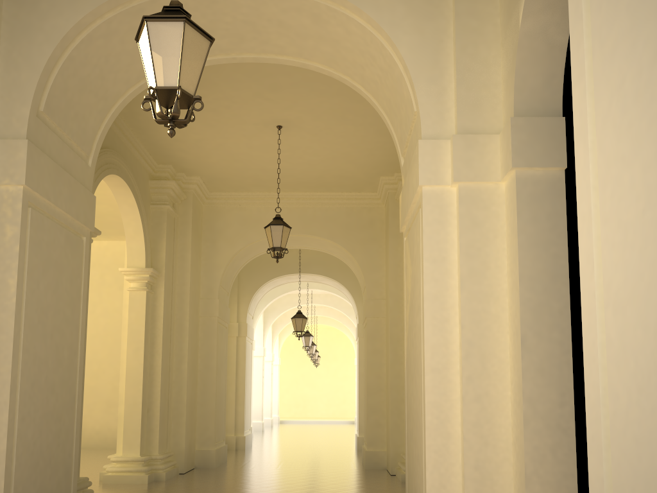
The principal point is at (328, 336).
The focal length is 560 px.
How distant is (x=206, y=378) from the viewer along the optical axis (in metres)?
13.4

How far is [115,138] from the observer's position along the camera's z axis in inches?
396

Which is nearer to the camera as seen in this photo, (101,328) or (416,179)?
(416,179)

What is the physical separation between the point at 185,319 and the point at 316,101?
18.4 ft

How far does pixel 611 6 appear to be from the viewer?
1604 mm

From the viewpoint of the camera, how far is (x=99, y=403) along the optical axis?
58.4 feet

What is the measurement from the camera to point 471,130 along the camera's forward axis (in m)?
4.99

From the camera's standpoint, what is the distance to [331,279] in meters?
18.4

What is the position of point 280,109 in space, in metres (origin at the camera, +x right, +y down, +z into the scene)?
(-0.83, -3.90, 9.67)

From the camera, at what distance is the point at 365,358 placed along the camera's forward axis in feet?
46.1

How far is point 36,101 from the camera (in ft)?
17.2

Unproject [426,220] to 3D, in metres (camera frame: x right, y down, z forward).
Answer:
(0.87, -1.03, 5.01)

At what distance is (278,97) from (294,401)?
31.7 m

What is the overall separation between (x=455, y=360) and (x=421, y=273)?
2.75 ft

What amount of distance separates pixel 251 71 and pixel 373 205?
5737mm

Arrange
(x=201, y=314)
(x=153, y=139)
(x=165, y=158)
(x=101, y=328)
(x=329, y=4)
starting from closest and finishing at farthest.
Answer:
1. (x=329, y=4)
2. (x=153, y=139)
3. (x=165, y=158)
4. (x=201, y=314)
5. (x=101, y=328)

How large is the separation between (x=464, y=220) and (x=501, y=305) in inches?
31.7

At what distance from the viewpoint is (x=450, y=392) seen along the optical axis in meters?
4.84

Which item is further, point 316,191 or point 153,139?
point 316,191

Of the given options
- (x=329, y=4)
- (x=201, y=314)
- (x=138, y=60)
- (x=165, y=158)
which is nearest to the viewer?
(x=329, y=4)

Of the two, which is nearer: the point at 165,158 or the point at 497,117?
the point at 497,117

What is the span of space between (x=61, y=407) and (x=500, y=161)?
4.91 m

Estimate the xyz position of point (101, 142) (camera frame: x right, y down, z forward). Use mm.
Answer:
(-2645, -2261, 6551)
